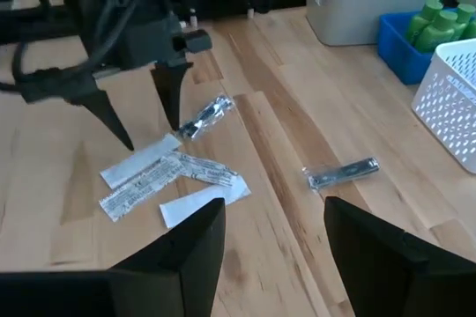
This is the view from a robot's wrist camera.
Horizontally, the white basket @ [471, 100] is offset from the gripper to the right.
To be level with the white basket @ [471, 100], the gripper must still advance 205 mm.
